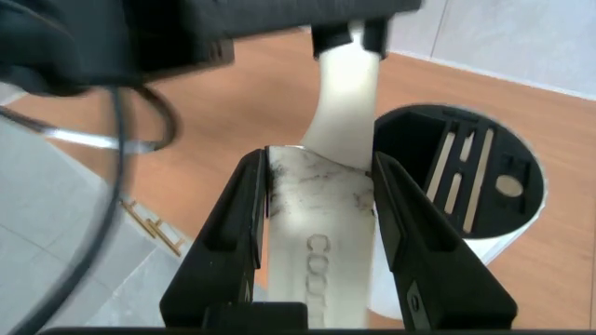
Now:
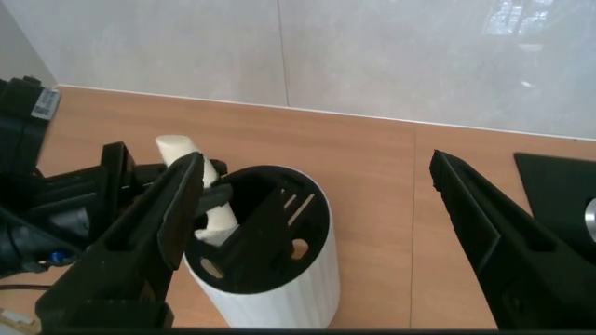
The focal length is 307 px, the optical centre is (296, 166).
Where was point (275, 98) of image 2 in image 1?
[418, 45]
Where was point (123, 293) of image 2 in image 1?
on the gripper
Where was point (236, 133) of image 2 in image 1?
hidden
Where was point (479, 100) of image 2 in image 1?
out of view
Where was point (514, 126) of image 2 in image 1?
out of view
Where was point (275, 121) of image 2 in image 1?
[412, 72]
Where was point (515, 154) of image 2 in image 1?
out of view
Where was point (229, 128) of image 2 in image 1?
hidden
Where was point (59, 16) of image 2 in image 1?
out of view
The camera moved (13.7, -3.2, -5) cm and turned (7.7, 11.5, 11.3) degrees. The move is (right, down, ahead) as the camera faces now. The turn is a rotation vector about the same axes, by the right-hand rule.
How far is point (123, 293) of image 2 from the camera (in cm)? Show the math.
Same point in image 1: it moves with the camera, so can't triangulate
Estimated depth ≈ 6.9 cm
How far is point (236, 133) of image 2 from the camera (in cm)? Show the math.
Same point in image 1: hidden, so can't triangulate
Estimated depth ≈ 79.4 cm
